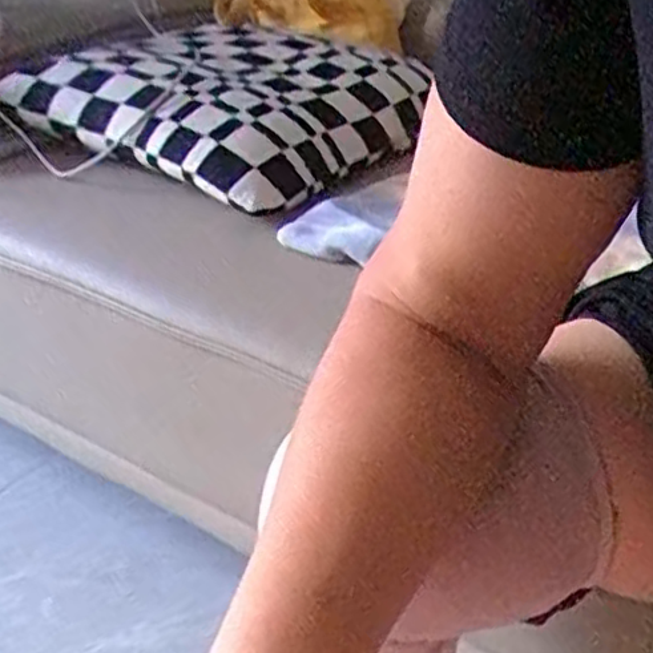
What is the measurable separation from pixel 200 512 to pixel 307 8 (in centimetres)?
68.3

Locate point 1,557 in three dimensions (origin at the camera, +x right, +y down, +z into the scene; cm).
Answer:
(-38.1, 27.2, 95.3)

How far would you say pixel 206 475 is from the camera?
2.559ft

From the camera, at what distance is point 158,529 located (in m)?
0.967

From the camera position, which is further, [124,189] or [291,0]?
[291,0]

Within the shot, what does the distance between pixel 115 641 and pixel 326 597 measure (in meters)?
0.673

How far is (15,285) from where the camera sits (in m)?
0.779

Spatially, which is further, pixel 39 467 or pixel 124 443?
pixel 39 467

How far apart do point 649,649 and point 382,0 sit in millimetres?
880

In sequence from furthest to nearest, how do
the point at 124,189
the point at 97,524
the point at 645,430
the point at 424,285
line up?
the point at 97,524 → the point at 124,189 → the point at 645,430 → the point at 424,285

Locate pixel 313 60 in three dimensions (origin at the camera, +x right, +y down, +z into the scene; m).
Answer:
(-0.015, -0.310, 0.940)

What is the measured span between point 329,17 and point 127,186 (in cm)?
40.6

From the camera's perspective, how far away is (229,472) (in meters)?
0.785

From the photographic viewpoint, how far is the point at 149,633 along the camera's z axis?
85.4 cm

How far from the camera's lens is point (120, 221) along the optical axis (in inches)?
32.19

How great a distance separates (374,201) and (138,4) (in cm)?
47.4

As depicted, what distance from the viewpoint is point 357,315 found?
35.0 cm

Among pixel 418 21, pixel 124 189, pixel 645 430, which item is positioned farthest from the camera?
pixel 418 21

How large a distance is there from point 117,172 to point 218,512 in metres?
0.365

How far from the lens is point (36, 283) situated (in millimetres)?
769

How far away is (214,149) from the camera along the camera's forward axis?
30.04 inches

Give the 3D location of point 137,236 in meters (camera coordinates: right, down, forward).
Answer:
(-0.186, -0.089, 0.802)

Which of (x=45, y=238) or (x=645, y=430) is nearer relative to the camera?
(x=645, y=430)
